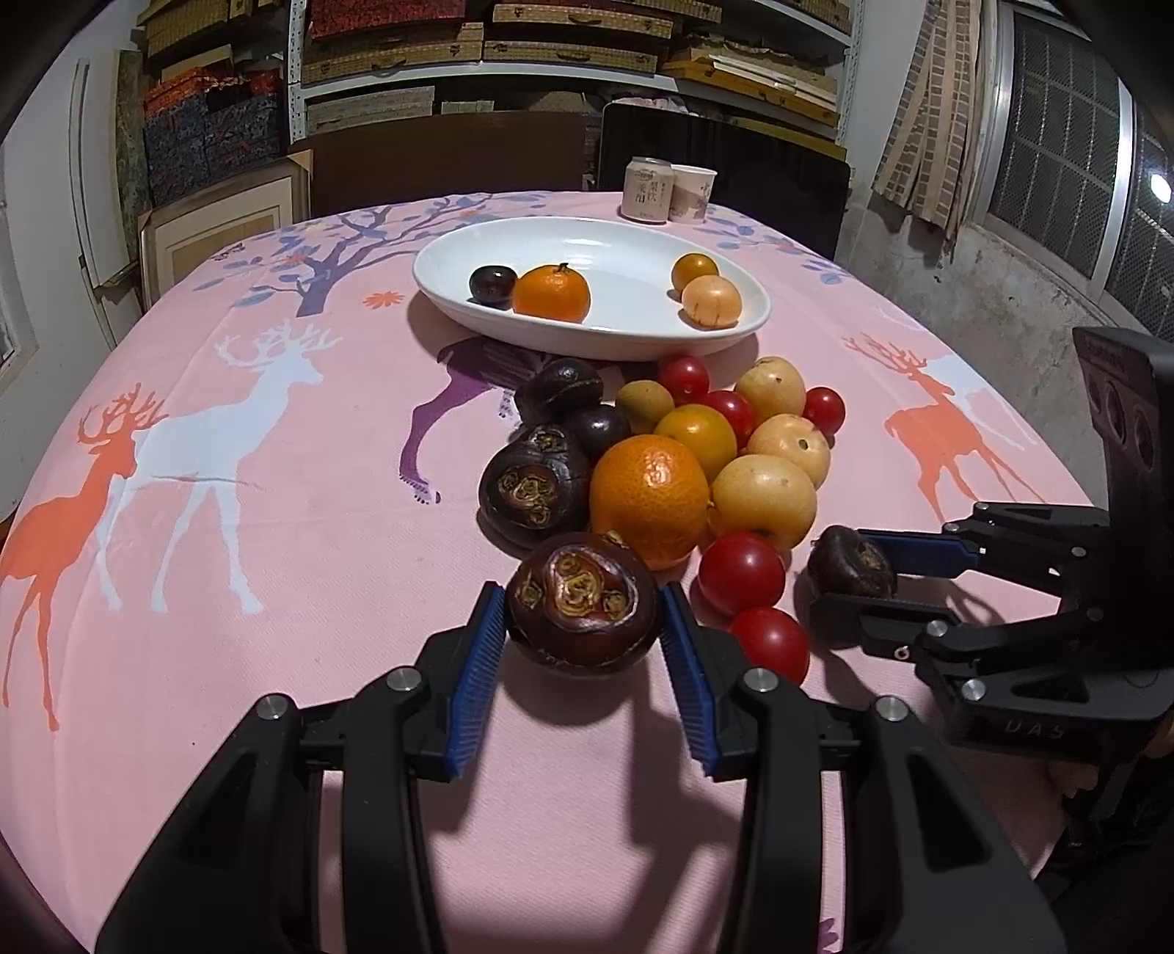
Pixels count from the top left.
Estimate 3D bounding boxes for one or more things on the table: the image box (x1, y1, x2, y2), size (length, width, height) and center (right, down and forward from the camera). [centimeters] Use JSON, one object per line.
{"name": "red cherry tomato", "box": [698, 531, 786, 616], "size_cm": [2.7, 2.5, 2.5], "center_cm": [5.1, 3.6, 14.8]}

